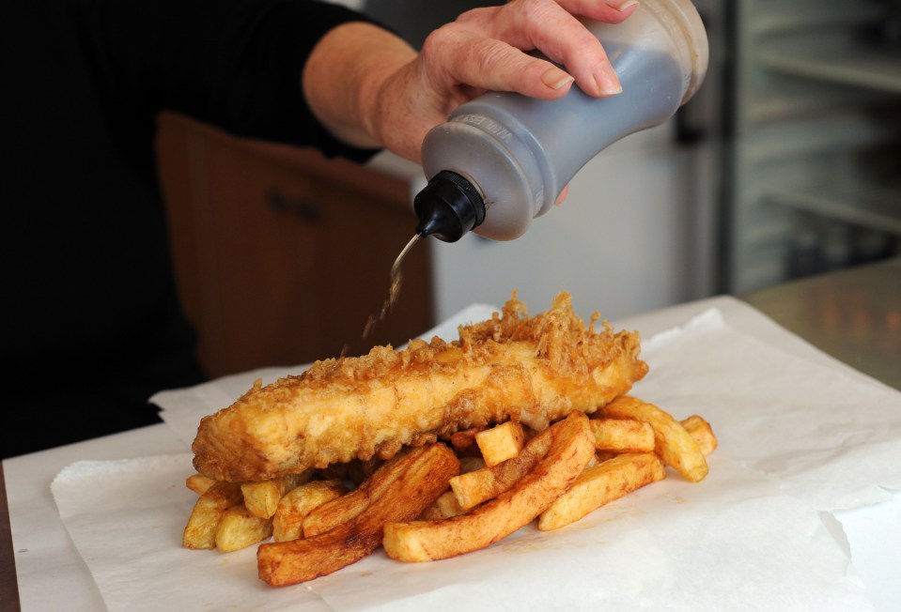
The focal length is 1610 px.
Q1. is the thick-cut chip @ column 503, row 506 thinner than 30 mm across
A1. Yes

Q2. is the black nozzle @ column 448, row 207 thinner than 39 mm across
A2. Yes

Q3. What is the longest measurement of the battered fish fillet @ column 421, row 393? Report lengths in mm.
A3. Approximately 209 mm

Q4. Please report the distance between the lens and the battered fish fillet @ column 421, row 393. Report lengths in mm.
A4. Approximately 730 mm

